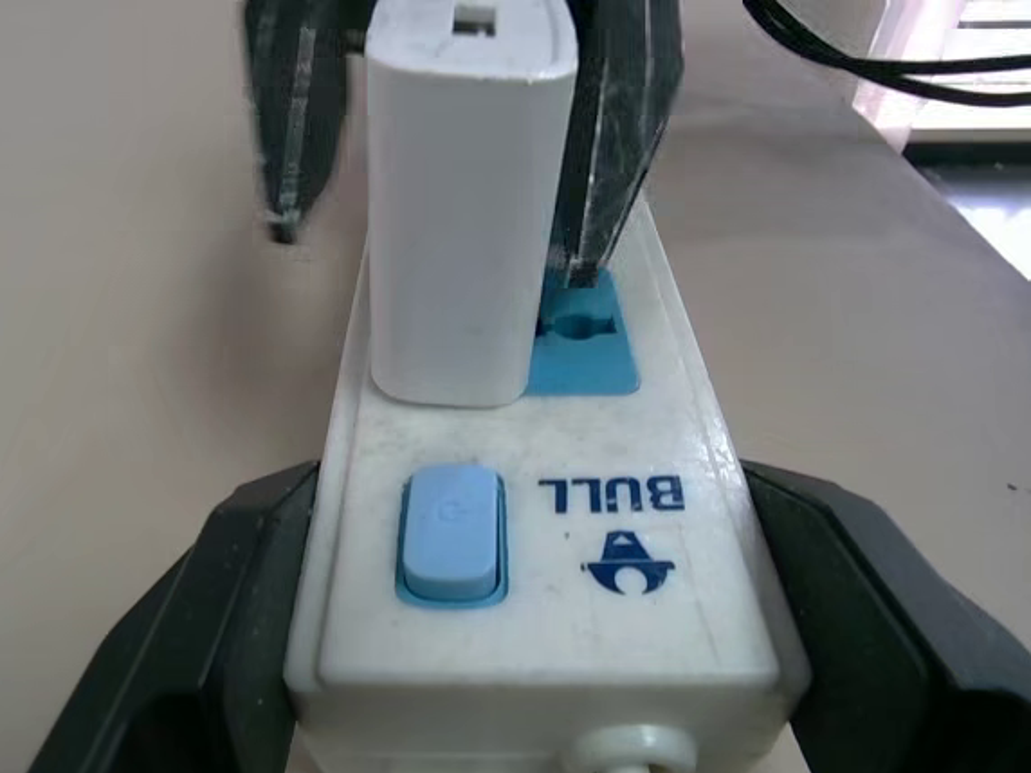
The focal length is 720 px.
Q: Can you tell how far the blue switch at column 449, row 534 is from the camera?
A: Roughly 8 cm from the viewpoint.
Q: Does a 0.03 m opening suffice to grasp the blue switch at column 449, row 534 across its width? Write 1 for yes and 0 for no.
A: 1
